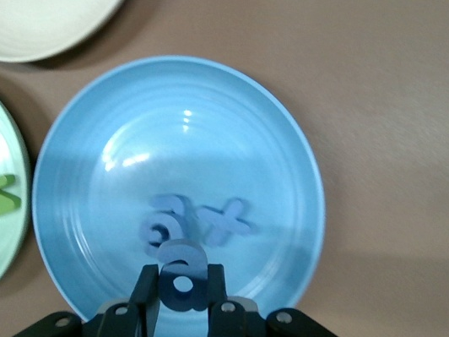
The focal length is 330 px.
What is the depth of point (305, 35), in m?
0.217
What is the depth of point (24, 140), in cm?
26.6
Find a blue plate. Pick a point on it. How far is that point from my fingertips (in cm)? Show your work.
Where the fingertips would meet: pixel (182, 281), depth ~ 16.4 cm
Blue plate: pixel (177, 125), depth ~ 23.2 cm
Ahead = object depth - fingertip depth = 23.2 - 16.4 = 6.8 cm
Right of the fingertips ~ -0.8 cm
Down from the fingertips ~ -8.6 cm
Distance = sqrt(ahead**2 + right**2 + down**2) = sqrt(6.8**2 + (-0.8)**2 + (-8.6)**2) = 11.0 cm
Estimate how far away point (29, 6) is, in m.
0.260
